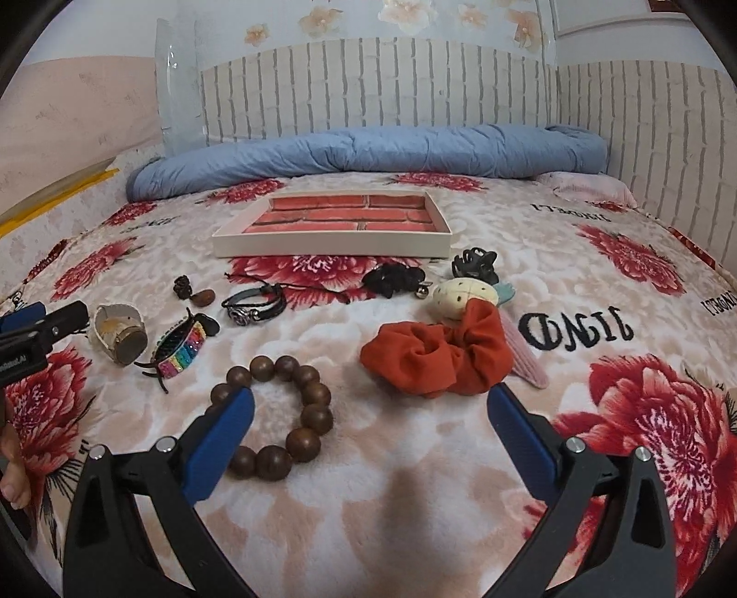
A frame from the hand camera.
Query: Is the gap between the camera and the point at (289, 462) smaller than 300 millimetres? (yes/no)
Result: yes
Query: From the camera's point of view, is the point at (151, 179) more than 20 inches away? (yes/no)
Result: yes
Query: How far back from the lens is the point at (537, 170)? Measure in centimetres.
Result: 79.1 centimetres
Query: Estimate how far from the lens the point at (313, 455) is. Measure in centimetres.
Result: 13.5 centimetres
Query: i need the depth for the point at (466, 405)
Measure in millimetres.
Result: 170 millimetres
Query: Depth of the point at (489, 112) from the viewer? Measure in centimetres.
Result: 106.5 centimetres
